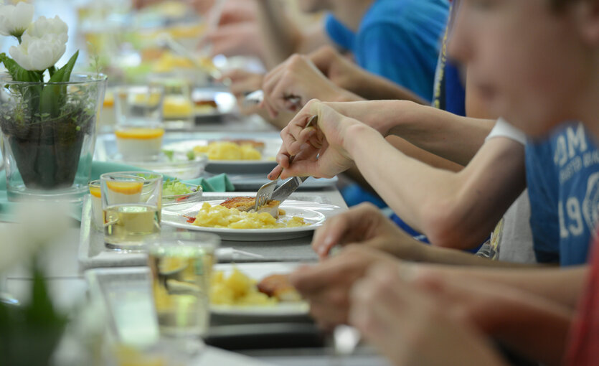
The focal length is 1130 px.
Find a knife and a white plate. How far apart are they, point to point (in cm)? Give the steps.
Knife: at (260, 98), depth ≈ 240.2 cm
White plate: at (228, 234), depth ≈ 159.4 cm
Difference in the image plane ≈ 25.3 cm
Depth difference = 240.2 - 159.4 = 80.8 cm
Total distance = sqrt(difference in the image plane^2 + depth difference^2) = sqrt(25.3^2 + 80.8^2) = 84.7 cm
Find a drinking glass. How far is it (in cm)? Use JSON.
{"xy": [182, 281], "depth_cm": 128.2}
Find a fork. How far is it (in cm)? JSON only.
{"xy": [272, 184], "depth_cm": 175.8}
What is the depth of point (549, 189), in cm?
154.4
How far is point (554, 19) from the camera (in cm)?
120.6
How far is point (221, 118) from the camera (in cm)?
300.2
